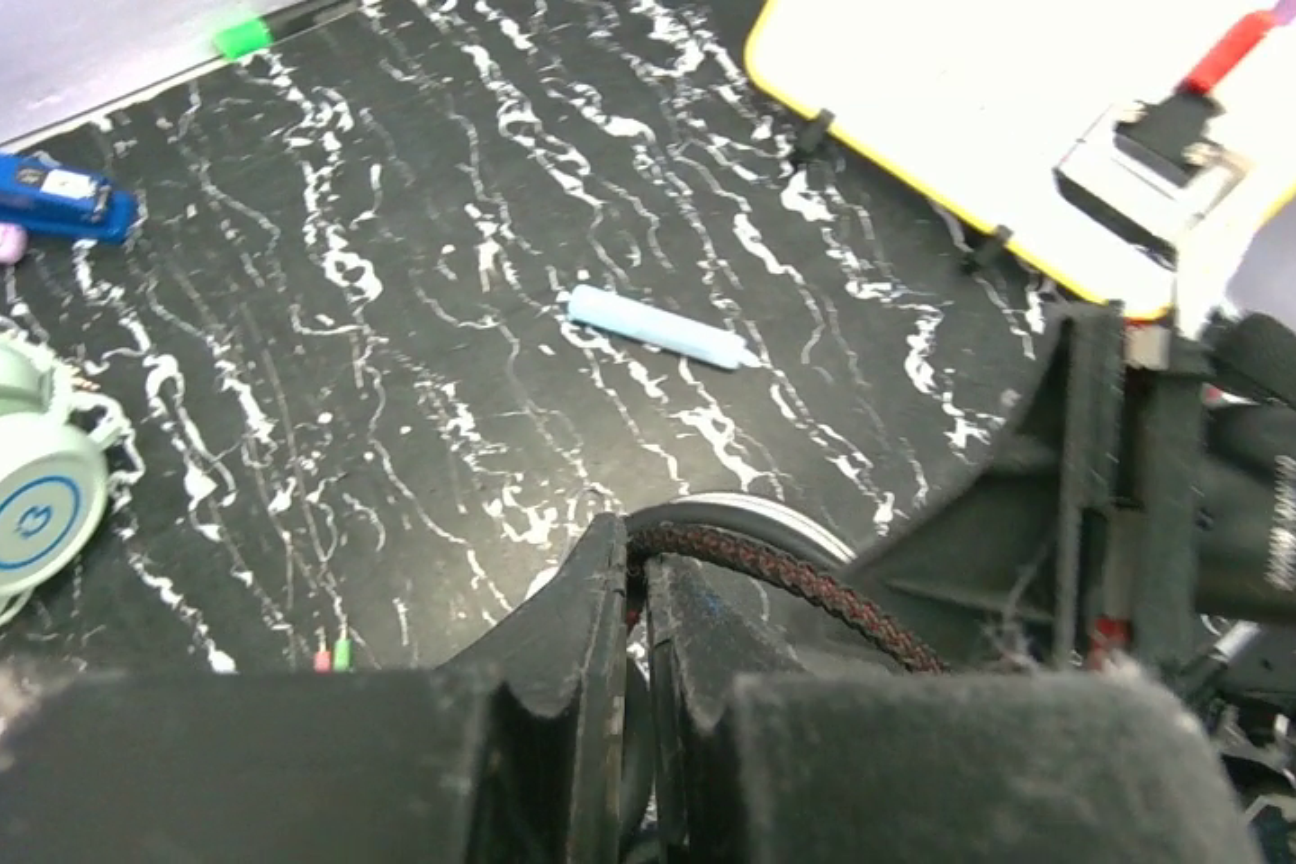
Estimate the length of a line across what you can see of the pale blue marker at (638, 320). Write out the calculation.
True span ≈ 13.3 cm
Edges: (570, 299), (759, 358)
Apparent span = √((759 − 570)² + (358 − 299)²) = 198 px
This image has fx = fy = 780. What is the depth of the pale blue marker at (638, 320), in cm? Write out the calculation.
Distance = focal length × true span ÷ apparent span = 780 × 13.3 ÷ 198 = 52.4 cm
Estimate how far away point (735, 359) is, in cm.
51.7
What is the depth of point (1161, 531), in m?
0.177
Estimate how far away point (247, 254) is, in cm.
49.6
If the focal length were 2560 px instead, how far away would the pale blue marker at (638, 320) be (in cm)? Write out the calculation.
Distance = focal length × true span ÷ apparent span = 2560 × 13.3 ÷ 198 = 172.0 cm
